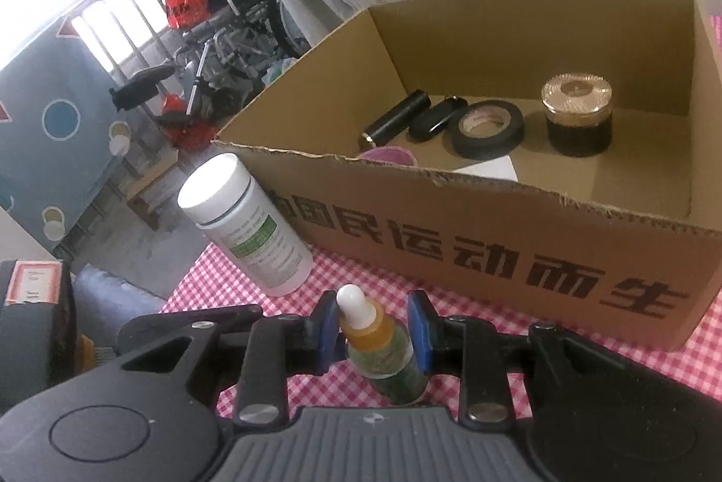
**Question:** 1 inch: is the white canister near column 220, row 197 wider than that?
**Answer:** yes

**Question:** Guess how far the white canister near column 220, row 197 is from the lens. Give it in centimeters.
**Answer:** Around 22.2 centimeters.

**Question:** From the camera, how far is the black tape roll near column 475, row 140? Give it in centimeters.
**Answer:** It's roughly 29.6 centimeters from the lens.

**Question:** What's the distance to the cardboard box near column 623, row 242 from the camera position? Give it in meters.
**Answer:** About 0.115 meters.

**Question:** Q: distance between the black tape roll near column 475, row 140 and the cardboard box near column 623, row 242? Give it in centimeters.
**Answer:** Somewhere around 19.1 centimeters.

